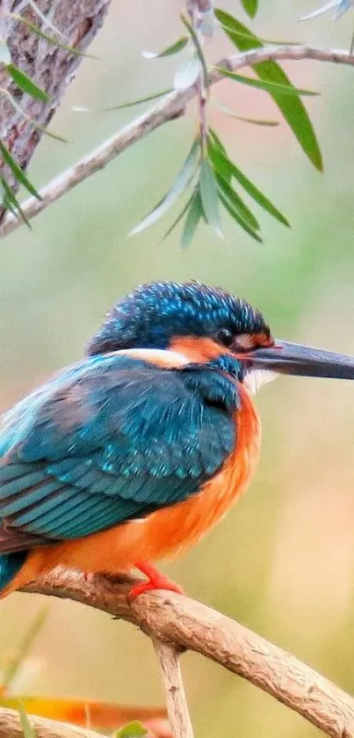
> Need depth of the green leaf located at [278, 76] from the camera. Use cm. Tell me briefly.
Approximately 36.0 centimeters.
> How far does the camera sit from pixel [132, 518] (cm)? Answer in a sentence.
That's 37.2 centimeters.
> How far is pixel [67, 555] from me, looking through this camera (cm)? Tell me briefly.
Roughly 36.7 centimeters from the viewpoint.
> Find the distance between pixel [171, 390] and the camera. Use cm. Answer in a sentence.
I'd say 38.4 centimeters.
